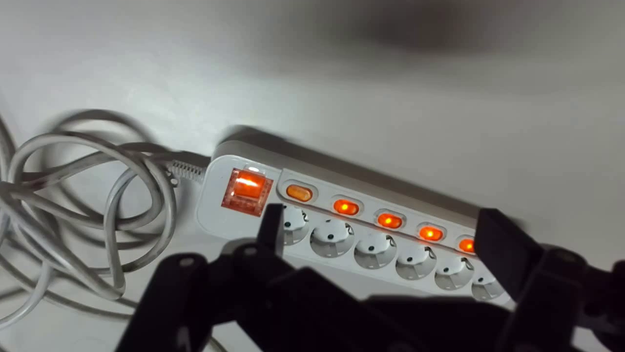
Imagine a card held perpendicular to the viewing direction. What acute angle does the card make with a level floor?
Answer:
24°
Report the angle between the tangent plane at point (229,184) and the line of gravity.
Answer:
85°
